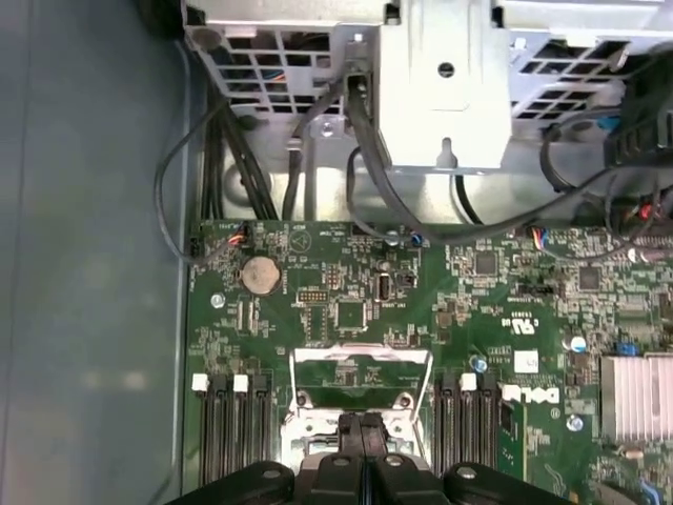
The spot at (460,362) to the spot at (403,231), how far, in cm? 7.7 cm.
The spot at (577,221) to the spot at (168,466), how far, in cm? 26.1 cm.
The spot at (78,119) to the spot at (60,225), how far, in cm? 3.6 cm.
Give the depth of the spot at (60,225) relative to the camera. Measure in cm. 12.1 cm.
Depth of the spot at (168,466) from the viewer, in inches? 8.2 in.
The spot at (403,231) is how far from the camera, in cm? 23.0 cm.
